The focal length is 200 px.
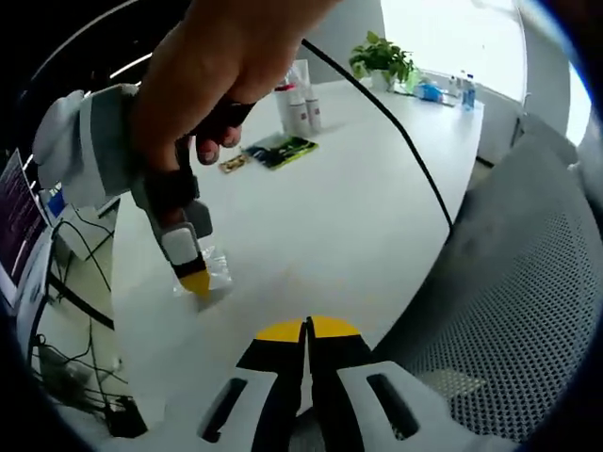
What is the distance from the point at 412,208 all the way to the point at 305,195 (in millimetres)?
147

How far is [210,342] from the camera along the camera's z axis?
0.152 metres

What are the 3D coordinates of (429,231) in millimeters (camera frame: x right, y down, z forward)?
(147, 6, 204)

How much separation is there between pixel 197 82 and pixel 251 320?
7.18 inches

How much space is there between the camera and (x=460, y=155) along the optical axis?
1.030 feet

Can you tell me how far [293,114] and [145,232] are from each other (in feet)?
1.272

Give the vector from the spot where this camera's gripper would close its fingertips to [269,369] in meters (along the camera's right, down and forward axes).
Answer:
(-0.011, 0.005, -0.062)

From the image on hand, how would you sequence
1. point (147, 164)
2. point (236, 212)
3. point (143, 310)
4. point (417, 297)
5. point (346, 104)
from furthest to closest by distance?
point (346, 104), point (236, 212), point (143, 310), point (417, 297), point (147, 164)

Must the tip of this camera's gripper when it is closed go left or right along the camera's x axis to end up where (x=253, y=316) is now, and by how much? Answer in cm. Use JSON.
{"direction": "left", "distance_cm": 4.5}

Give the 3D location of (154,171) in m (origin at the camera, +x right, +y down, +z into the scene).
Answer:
(-0.081, -0.029, 0.082)

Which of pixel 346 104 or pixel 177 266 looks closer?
pixel 177 266

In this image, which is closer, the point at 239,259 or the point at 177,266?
the point at 177,266

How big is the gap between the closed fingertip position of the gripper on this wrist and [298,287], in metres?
0.062

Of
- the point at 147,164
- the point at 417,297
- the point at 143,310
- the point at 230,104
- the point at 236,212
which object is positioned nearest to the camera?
the point at 147,164

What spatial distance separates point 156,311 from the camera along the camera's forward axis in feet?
0.580

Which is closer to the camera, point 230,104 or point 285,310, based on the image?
point 230,104

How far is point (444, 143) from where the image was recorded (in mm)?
356

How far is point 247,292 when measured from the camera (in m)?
0.188

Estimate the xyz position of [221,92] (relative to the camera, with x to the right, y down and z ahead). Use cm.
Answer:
(-3.6, -5.8, 6.7)

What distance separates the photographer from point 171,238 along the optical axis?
10.1cm

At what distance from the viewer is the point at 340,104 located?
0.627 meters

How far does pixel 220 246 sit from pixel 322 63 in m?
3.287

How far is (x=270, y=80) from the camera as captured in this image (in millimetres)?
79

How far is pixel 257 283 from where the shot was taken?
193 mm

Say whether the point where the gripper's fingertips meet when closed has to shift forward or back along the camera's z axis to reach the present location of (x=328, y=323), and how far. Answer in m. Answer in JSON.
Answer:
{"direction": "back", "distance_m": 0.029}

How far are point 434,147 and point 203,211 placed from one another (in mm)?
445

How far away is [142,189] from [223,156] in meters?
0.395
